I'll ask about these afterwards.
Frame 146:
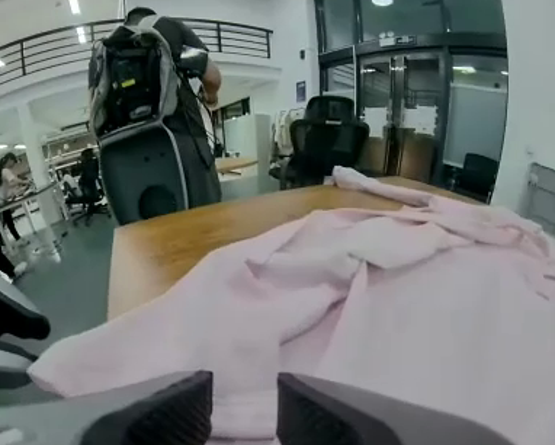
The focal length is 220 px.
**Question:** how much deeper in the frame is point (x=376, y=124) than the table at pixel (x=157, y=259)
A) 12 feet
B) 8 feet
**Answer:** A)

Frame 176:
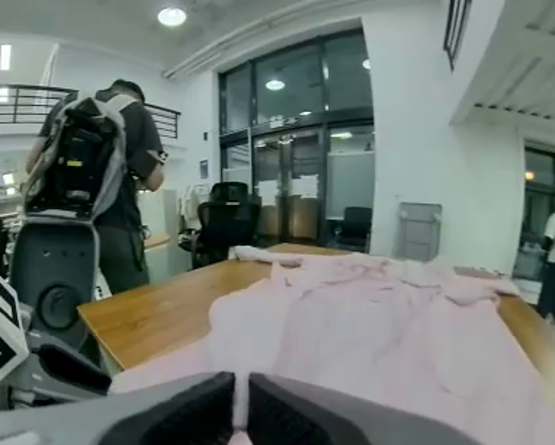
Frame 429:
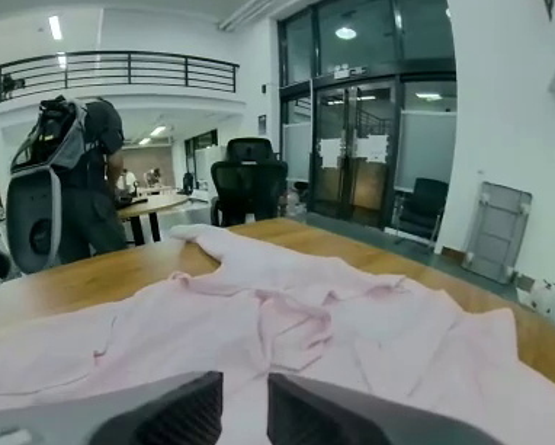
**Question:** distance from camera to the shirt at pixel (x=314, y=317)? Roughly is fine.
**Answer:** 1 foot

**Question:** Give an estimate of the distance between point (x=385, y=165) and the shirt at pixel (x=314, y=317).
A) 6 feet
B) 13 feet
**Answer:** B)

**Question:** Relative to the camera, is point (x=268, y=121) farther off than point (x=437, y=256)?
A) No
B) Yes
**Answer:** B)

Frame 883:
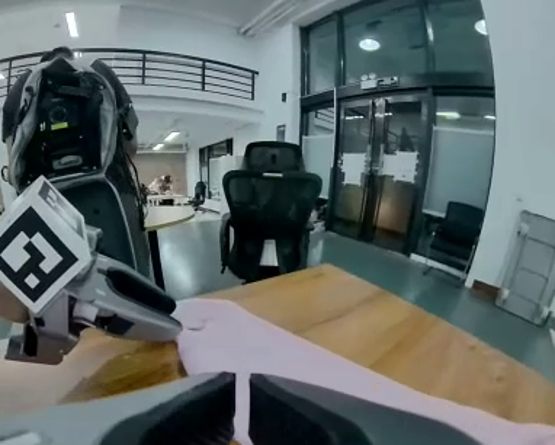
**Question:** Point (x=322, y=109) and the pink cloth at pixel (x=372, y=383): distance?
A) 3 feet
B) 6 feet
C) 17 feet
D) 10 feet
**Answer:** C)

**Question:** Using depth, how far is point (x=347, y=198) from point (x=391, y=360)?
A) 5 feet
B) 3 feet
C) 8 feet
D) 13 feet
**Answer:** D)

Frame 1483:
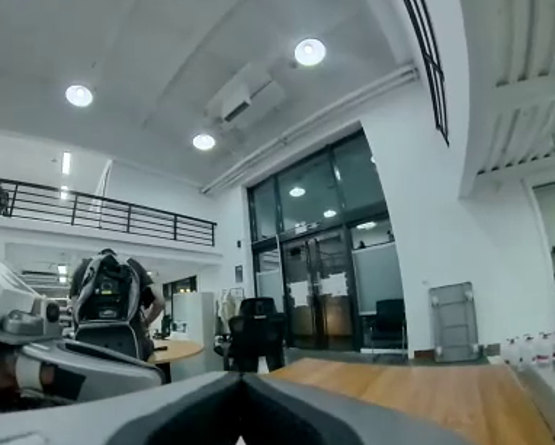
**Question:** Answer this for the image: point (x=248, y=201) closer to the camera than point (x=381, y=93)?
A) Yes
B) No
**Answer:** B)

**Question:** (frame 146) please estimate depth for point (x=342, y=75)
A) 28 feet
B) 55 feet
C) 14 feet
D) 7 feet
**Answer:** C)

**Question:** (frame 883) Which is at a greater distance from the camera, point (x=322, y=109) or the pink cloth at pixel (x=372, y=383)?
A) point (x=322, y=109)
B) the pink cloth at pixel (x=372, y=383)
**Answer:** A)

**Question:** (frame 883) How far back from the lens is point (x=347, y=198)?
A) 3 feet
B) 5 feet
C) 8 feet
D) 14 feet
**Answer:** D)

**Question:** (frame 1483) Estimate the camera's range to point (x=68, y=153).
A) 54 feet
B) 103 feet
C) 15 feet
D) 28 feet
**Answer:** C)

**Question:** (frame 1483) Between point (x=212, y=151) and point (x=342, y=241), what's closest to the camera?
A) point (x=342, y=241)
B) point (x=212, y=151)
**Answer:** A)

